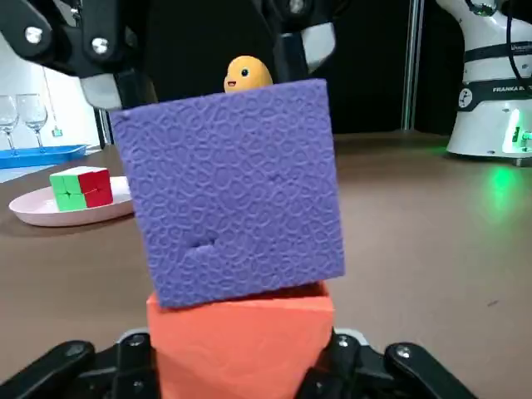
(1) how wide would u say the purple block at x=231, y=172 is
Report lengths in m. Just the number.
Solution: 0.054
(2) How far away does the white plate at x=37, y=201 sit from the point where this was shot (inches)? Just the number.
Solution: 17.2
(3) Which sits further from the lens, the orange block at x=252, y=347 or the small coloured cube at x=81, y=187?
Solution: small coloured cube
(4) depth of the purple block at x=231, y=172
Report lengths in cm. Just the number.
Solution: 8.5
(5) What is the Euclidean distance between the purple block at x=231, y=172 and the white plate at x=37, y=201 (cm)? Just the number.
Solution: 46.5
